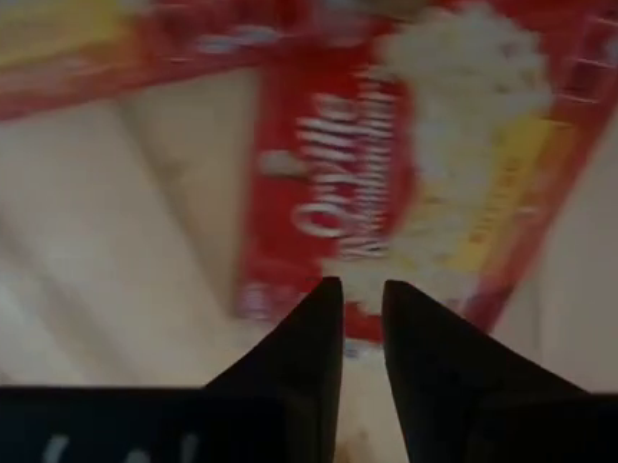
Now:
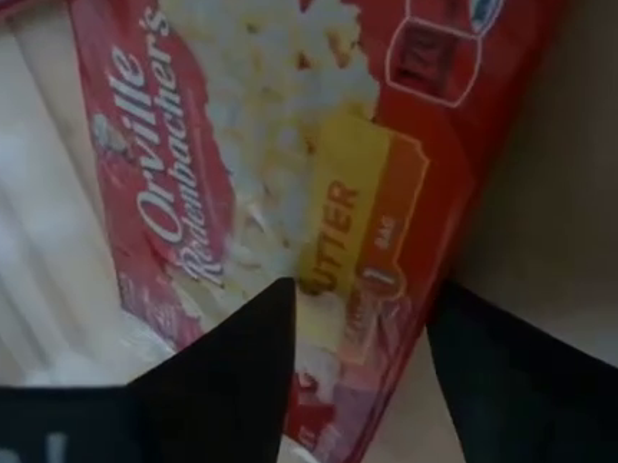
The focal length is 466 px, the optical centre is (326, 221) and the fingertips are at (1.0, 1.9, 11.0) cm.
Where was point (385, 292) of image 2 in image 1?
[529, 218]
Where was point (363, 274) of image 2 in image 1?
[516, 211]
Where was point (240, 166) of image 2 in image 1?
[436, 163]
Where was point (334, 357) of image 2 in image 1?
[478, 275]
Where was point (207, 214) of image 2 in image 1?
[388, 205]
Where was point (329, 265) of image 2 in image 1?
[491, 213]
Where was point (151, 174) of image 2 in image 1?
[332, 186]
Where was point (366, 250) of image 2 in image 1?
[523, 195]
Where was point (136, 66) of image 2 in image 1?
[352, 106]
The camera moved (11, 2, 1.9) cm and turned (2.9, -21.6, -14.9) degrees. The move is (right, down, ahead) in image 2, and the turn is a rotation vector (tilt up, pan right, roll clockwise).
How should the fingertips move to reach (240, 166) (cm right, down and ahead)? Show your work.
Same point in image 1: (436, 163)
Lens distortion: small
Corrected for the turn = (436, 163) rotated by (-2.9, 21.6, 14.9) degrees = (659, 240)
Shift in x = 659 - 240 = 419 px
Pixels from centre = 659 - 326 = 333 px
Depth = (focal length · move right - pixels from centre · move ahead) / shift = (466 · 11 - 333 · 1.9) / 419 = (5126 - 632.7) / 419 = 4493.3 / 419 = 10.7 cm
Right of the camera = (x - centre x) · depth / focal length = (240 - 326) · 10.7 / 466 = -2.0 cm
Down from the camera = (y - centre y) · depth / focal length = (166 - 221) · 10.7 / 466 = -1.3 cm
From the fingertips = (right, down, depth) - fingertips = (-2.0, -1.3, 10.7) - (1.0, 1.9, 11.0) = (-3.0, -3.2, -0.3) cm
Would the fingertips close on that exact spot? no
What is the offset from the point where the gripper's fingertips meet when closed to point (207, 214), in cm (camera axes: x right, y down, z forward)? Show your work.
Same point in image 1: (388, 205)
Lens distortion: small
Corrected for the turn = (388, 205) rotated by (-2.9, 21.6, 14.9) degrees = (583, 272)
Shift in x = 583 - 207 = 376 px
Pixels from centre = 583 - 326 = 257 px
Depth = (focal length · move right - pixels from centre · move ahead) / shift = (466 · 11 - 257 · 1.9) / 376 = (5126 - 488.3) / 376 = 4637.7 / 376 = 12.3 cm
Right of the camera = (x - centre x) · depth / focal length = (207 - 326) · 12.3 / 466 = -3.1 cm
Down from the camera = (y - centre y) · depth / focal length = (214 - 221) · 12.3 / 466 = -0.2 cm
From the fingertips = (right, down, depth) - fingertips = (-3.1, -0.2, 12.3) - (1.0, 1.9, 11.0) = (-4.1, -2.1, 1.3) cm
Would the fingertips close on that exact spot? no
